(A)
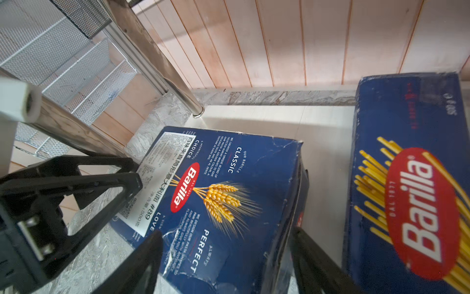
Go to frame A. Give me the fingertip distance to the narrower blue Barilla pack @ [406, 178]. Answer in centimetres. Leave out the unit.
14.0
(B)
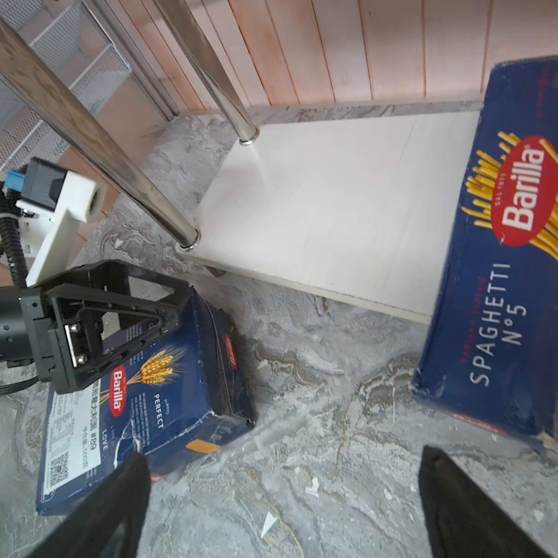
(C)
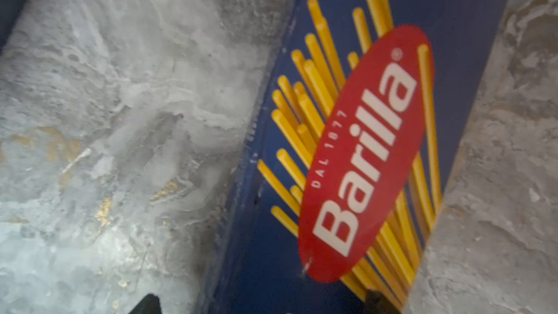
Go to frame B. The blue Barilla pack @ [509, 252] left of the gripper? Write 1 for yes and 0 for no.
0
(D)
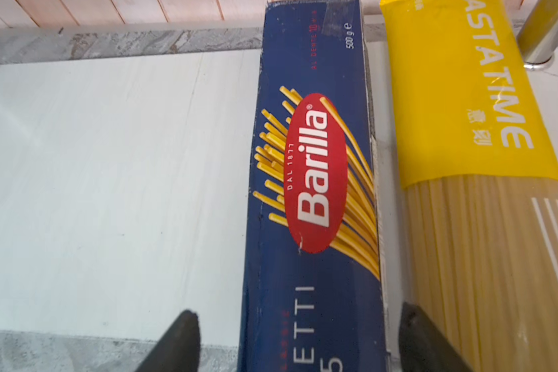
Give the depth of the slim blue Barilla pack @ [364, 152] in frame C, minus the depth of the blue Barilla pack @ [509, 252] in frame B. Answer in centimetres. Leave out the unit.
-10.4
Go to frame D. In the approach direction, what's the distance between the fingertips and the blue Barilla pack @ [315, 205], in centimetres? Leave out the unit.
7.1
